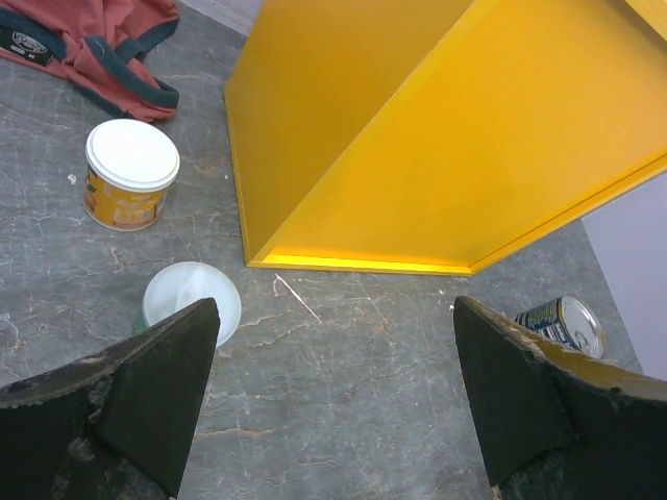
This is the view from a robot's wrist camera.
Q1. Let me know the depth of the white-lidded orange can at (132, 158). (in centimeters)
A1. Somewhere near 31.0 centimeters.

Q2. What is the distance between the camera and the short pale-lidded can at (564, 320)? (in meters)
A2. Its depth is about 0.474 meters.

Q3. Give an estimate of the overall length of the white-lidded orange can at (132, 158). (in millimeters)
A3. I'd say 93 millimeters.

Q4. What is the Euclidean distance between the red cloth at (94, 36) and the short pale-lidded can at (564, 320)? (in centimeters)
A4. Roughly 56.3 centimeters.

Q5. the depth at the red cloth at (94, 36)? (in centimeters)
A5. The red cloth at (94, 36) sits about 35.2 centimeters away.

